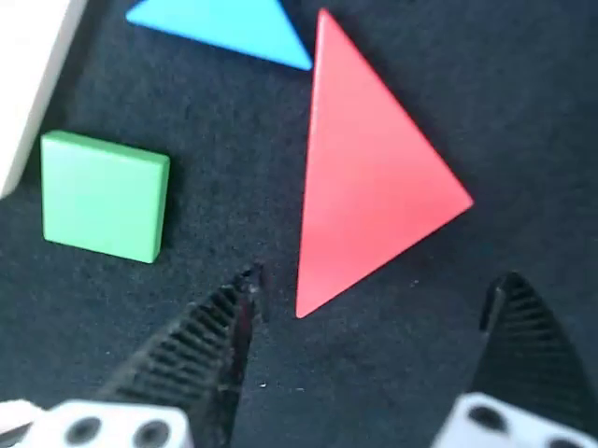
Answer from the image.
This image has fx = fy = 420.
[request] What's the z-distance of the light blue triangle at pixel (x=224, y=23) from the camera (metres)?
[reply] Roughly 0.11 metres
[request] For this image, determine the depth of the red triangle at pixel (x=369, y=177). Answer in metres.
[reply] Roughly 0.13 metres
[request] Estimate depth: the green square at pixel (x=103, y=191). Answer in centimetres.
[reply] Roughly 13 centimetres
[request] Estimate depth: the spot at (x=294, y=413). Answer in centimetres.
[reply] Roughly 18 centimetres
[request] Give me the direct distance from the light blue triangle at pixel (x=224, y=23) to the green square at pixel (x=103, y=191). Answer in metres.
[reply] Roughly 0.06 metres
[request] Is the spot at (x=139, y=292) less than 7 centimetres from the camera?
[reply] No
